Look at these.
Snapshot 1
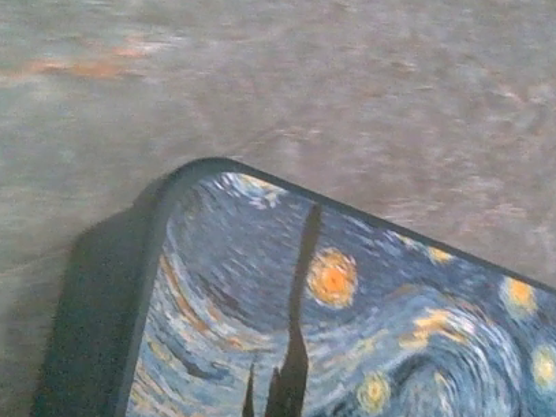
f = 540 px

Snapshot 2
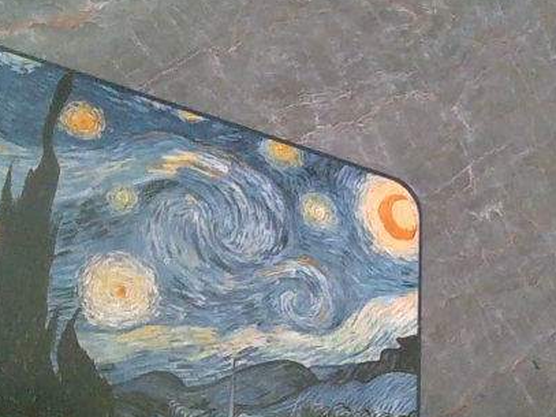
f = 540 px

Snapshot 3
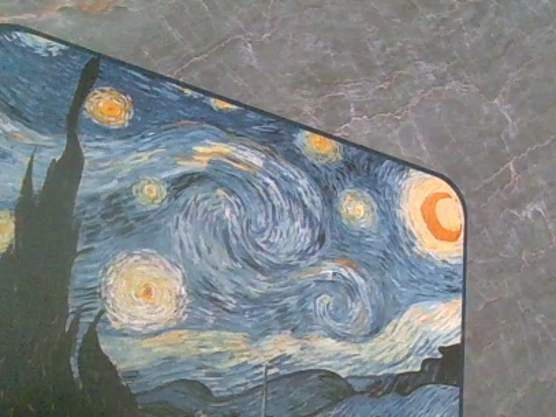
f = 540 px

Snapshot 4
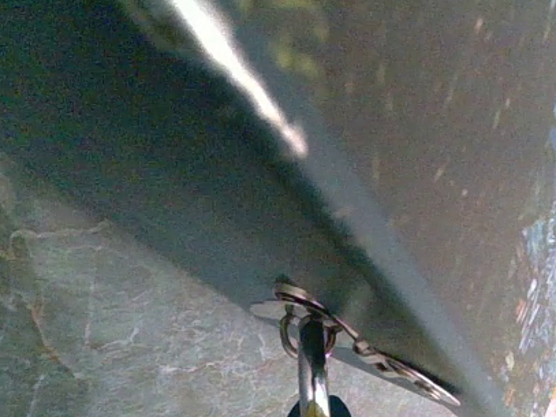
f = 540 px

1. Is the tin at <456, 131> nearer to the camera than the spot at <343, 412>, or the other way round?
the tin at <456, 131>
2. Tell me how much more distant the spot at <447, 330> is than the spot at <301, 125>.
28 mm
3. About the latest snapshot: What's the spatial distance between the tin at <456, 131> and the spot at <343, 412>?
47 mm
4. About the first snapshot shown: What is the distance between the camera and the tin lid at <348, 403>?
112 mm
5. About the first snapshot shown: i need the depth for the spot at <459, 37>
278 mm
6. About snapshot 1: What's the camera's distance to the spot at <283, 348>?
106 mm
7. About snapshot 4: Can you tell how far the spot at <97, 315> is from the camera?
121 mm
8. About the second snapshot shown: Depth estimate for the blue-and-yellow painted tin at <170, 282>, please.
168 mm
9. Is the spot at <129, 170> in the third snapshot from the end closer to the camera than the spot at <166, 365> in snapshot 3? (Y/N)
N
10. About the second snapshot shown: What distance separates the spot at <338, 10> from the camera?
350 mm
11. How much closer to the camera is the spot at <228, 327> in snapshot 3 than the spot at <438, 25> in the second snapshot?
235 mm
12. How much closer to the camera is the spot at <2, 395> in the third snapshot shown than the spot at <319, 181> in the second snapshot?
76 mm
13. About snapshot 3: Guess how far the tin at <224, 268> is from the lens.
160 mm
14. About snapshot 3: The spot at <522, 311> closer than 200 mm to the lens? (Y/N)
N
